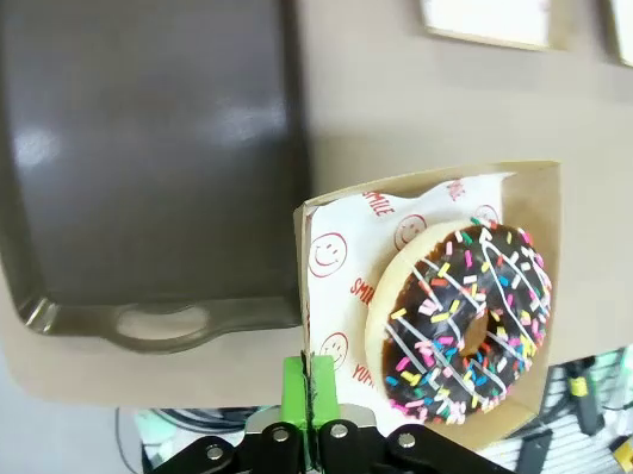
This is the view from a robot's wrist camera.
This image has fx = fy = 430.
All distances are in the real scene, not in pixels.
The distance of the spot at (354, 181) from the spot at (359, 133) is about 3.9 cm.
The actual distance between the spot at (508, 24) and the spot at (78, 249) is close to 42.3 cm.
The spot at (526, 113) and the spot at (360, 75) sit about 15.3 cm from each other.
